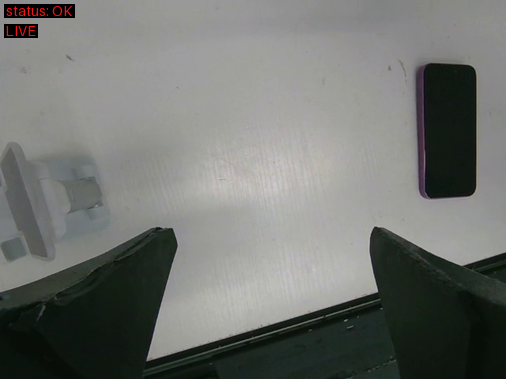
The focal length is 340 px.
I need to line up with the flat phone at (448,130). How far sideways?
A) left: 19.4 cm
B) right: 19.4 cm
B)
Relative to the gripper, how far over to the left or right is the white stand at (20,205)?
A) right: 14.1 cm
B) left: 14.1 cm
B)
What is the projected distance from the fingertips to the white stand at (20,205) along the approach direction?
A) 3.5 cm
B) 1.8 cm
A)
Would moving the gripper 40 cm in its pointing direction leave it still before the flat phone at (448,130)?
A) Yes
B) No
B)
